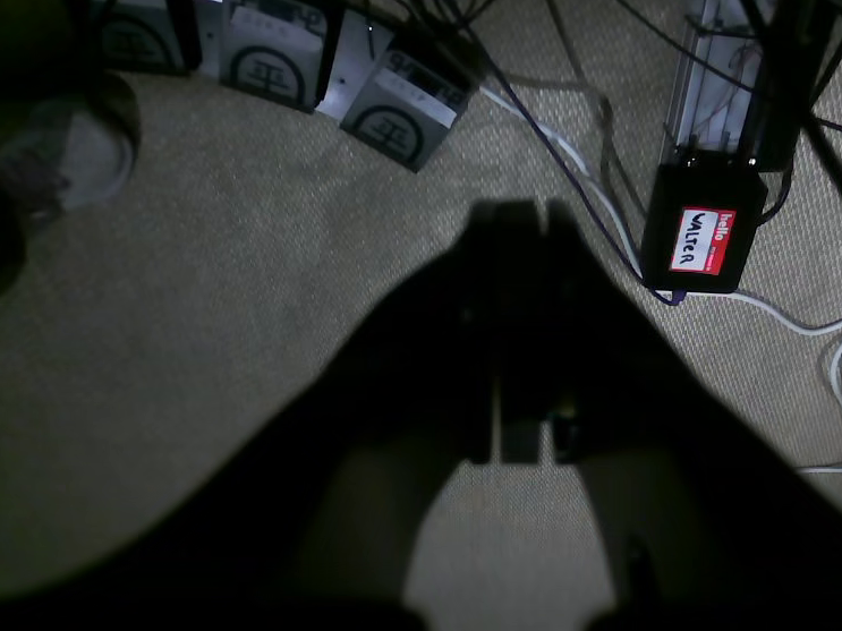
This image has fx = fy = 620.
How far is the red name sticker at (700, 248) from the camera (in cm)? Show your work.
Real span ≈ 6.7 cm
Endpoints: (695, 271), (710, 208)
Apparent span = sqrt((710 - 695)^2 + (271 - 208)^2) = 65 px
Distance from the camera = focal length * real span / apparent span = 620 * 6.7 / 65 = 63.9 cm
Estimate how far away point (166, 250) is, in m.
0.720
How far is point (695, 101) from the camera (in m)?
0.555
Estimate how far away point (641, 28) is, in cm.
56.9
